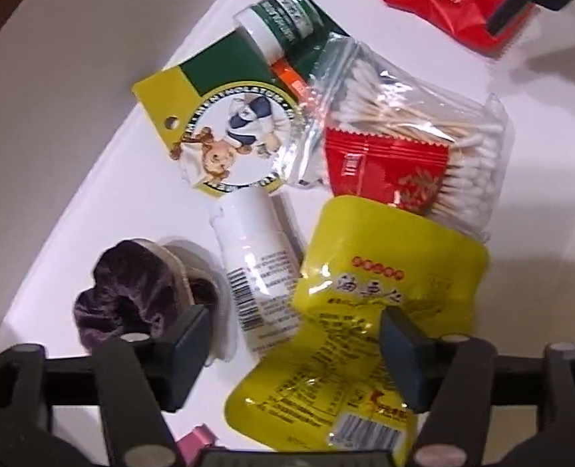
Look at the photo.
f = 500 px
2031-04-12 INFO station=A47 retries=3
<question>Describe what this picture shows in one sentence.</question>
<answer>Black gripper fingers reach over a white surface holding small items, including yellow and red packets, a bag of cotton swabs, a dark velvety scrunchie and a white tube.</answer>
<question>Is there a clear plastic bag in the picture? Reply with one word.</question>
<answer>Yes</answer>
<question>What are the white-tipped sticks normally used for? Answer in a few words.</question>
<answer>Cleaning or applying makeup</answer>
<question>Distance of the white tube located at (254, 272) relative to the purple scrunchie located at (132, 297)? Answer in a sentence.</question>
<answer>Measured point to point, the purple scrunchie located at (132, 297) and the white tube located at (254, 272) are 52 mm apart.</answer>
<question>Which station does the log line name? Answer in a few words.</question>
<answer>Station A47</answer>
